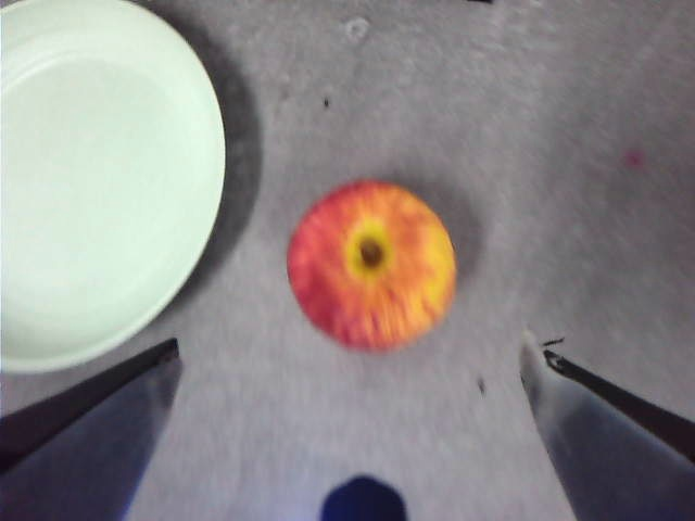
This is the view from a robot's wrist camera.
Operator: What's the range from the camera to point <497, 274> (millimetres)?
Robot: 246 millimetres, roughly.
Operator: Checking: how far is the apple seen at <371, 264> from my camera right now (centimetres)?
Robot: The depth is 19.3 centimetres.
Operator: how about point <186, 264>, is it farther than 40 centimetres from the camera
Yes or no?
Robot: No
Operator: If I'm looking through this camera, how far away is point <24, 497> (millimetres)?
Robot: Around 75 millimetres.
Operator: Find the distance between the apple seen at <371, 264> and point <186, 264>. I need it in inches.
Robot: Around 4.2 inches, point to point.
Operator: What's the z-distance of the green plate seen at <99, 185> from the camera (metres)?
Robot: Looks like 0.278 metres.
